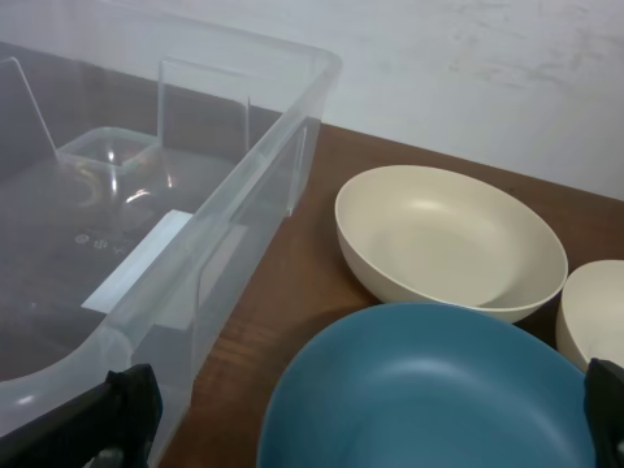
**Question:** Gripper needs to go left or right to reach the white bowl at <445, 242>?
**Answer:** right

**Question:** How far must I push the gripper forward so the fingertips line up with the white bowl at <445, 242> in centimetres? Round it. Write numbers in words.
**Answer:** thirty-two centimetres

